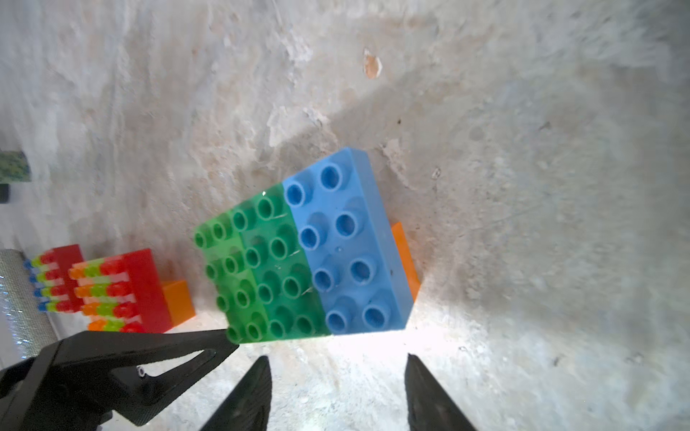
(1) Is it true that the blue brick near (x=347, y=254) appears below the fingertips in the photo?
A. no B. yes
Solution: A.
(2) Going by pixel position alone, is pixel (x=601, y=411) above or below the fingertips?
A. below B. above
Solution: A.
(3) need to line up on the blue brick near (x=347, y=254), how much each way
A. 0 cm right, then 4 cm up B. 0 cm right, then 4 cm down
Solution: A.
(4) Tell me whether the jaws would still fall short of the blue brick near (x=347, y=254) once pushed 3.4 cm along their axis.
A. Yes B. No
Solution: B.
